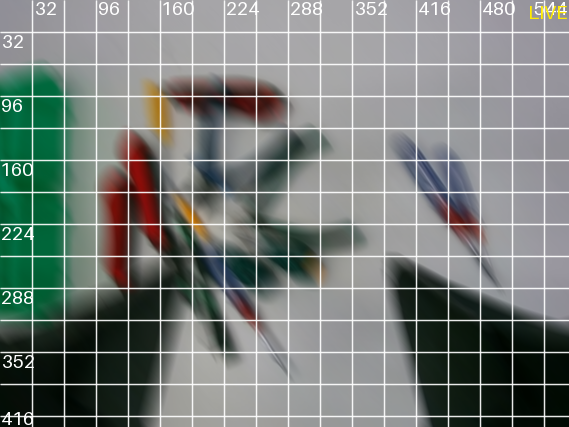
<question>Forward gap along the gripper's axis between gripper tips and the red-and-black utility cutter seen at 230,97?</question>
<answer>295 mm</answer>
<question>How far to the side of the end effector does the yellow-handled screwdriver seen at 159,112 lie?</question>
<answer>left: 162 mm</answer>
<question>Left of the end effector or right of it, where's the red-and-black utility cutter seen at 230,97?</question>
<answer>left</answer>
